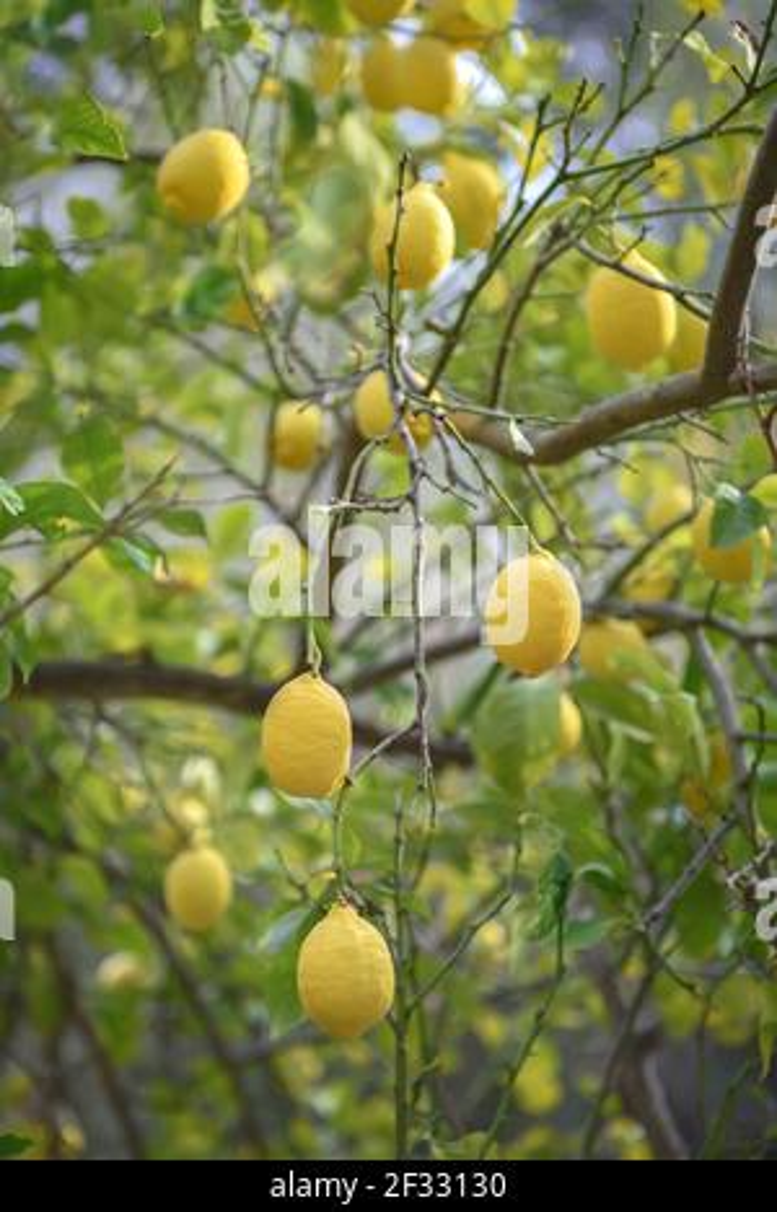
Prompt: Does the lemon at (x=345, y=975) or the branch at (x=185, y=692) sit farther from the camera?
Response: The branch.

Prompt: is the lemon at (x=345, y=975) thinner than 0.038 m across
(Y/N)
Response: N.

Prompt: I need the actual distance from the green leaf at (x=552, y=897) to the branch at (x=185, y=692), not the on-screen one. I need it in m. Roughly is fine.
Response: 0.6 m.

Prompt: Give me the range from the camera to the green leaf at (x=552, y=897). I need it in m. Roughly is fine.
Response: 1.4 m.

